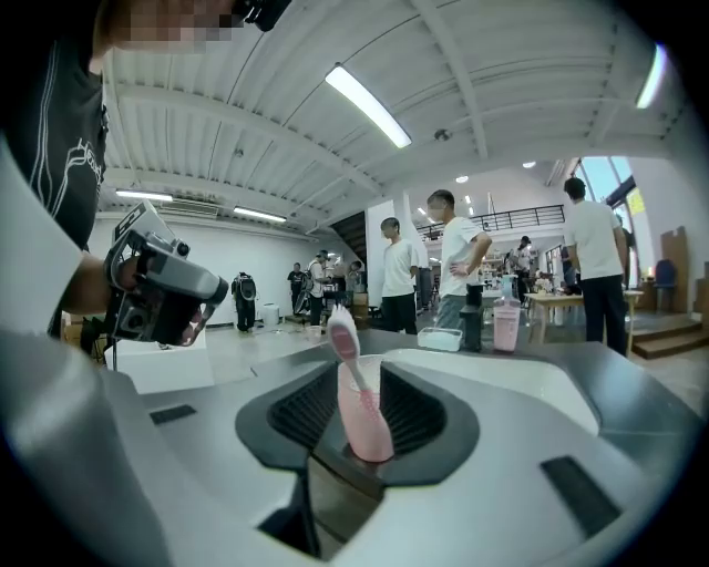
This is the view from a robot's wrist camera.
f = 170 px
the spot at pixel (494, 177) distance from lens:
3.37 m
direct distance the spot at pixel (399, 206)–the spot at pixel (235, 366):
3.45 m
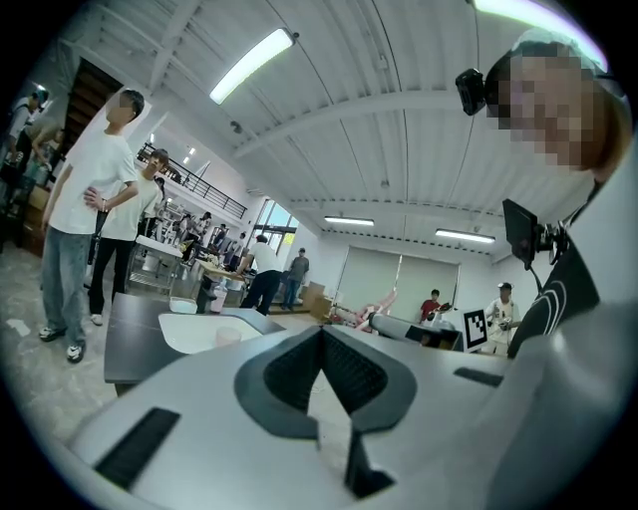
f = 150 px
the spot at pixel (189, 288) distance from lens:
1.98 m
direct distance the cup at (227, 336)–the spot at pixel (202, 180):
6.54 m
